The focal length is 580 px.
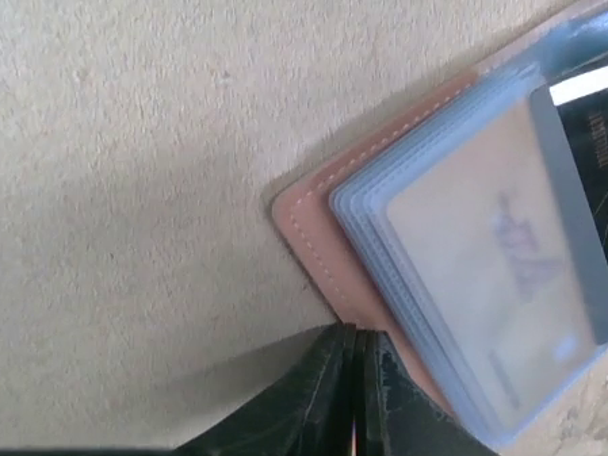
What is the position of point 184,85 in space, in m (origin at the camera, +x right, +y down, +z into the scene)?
(-0.023, -0.028, 0.119)

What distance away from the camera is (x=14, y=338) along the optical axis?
12.7cm

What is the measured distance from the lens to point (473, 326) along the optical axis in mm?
144

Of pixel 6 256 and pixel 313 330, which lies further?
pixel 313 330

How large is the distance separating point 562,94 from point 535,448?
0.126 metres

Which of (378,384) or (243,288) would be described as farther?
(243,288)

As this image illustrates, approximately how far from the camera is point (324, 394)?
0.321ft

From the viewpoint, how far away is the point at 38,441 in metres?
0.137

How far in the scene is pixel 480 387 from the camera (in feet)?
0.496

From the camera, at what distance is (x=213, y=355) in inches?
5.58

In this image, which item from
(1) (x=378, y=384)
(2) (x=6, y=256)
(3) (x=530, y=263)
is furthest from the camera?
(3) (x=530, y=263)

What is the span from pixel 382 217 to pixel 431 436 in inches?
2.38

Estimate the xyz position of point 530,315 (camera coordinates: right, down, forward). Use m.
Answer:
(0.060, 0.024, 0.148)

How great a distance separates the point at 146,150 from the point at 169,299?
1.32 inches

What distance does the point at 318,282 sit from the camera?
0.141 meters

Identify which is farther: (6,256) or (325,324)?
(325,324)

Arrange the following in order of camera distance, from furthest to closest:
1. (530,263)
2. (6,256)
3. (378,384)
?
(530,263) > (6,256) > (378,384)

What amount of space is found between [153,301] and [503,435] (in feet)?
0.340

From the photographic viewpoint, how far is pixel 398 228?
0.433ft

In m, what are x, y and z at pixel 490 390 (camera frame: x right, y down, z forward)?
(0.051, 0.045, 0.153)

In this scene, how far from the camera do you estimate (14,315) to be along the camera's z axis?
0.126 metres

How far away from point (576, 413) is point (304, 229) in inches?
5.03

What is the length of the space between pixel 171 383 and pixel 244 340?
0.019m
